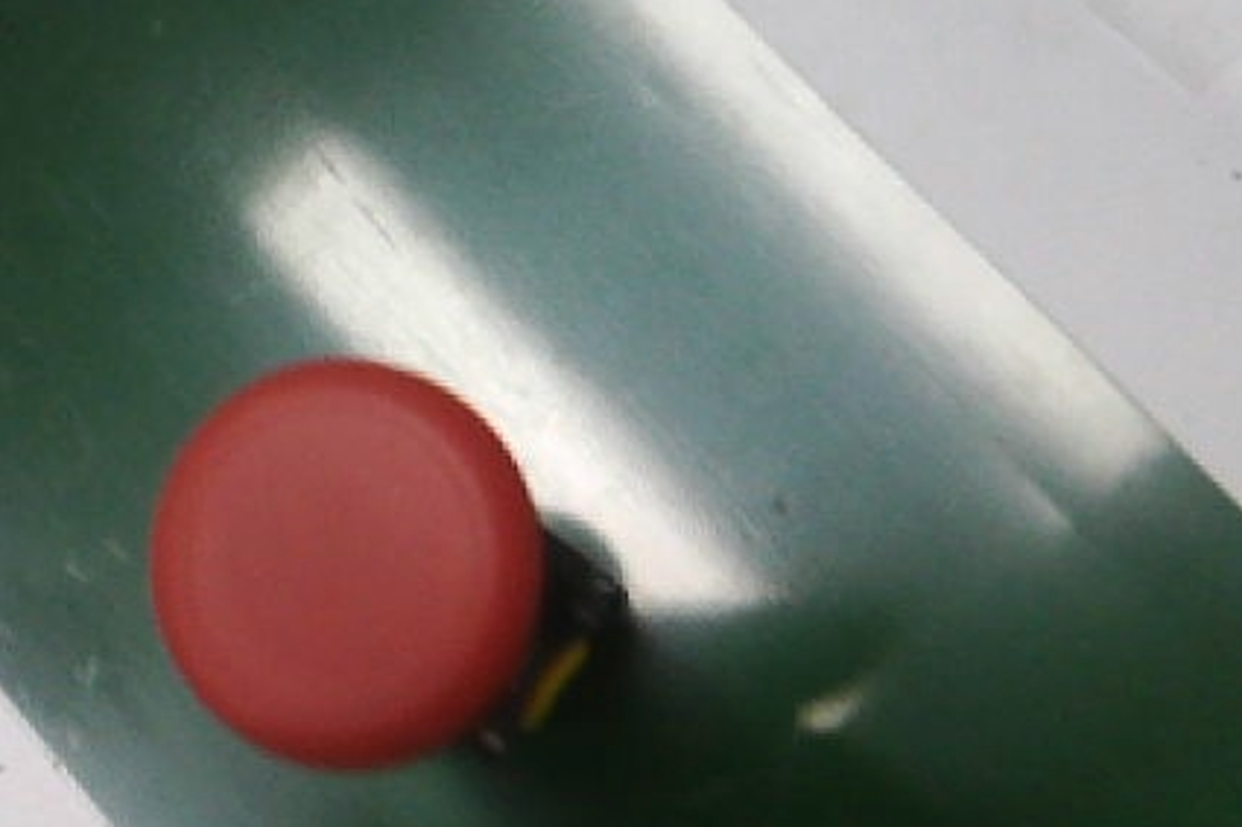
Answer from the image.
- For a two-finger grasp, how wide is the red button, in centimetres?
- 3.0 cm
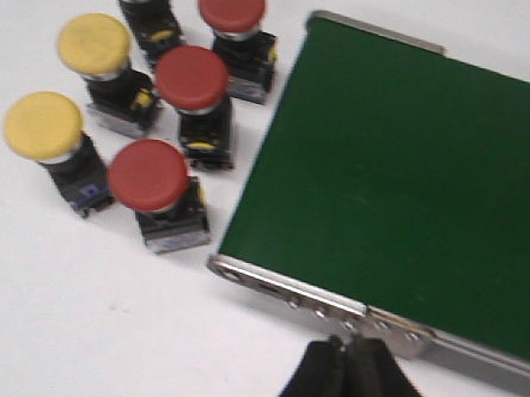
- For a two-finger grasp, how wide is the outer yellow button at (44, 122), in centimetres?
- 3.7 cm
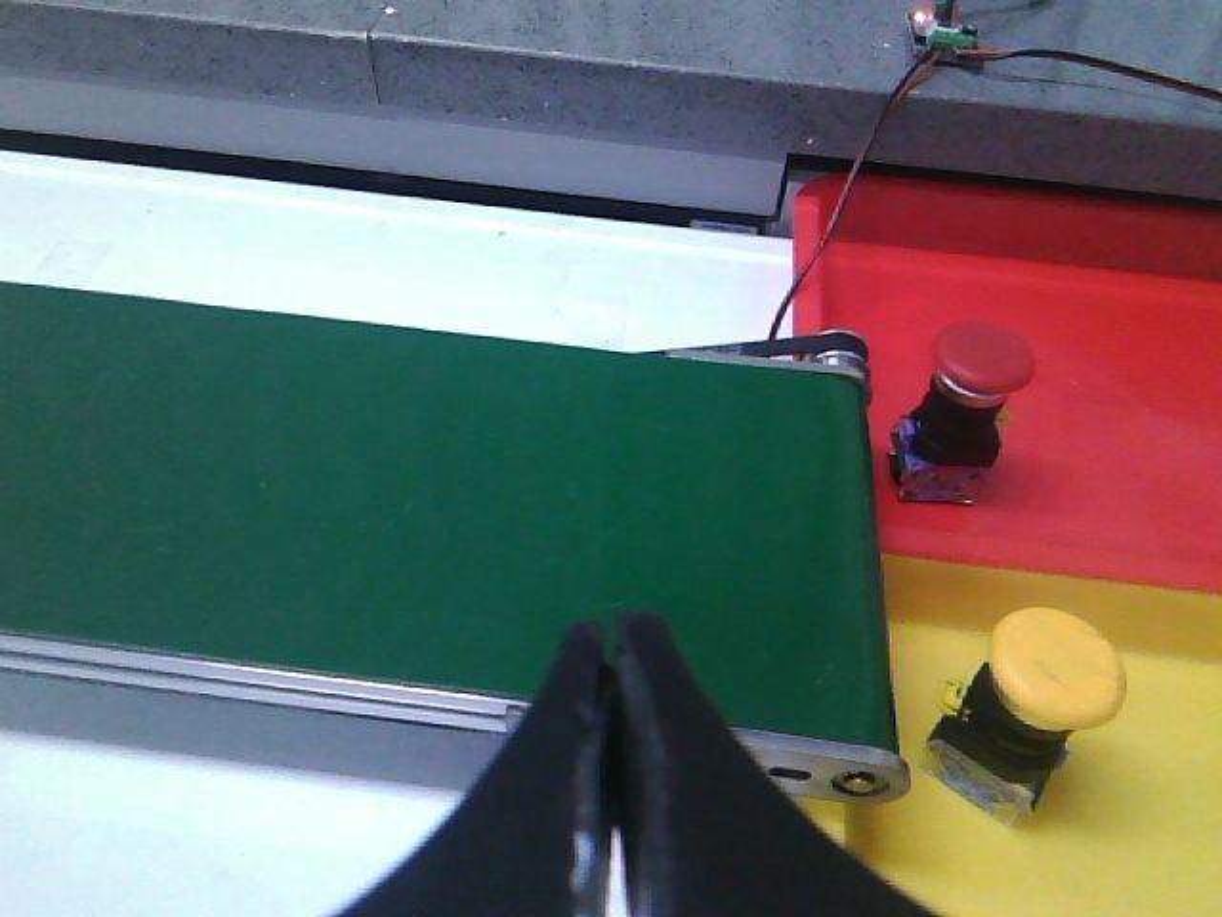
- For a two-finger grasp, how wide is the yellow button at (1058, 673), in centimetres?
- 3.7 cm
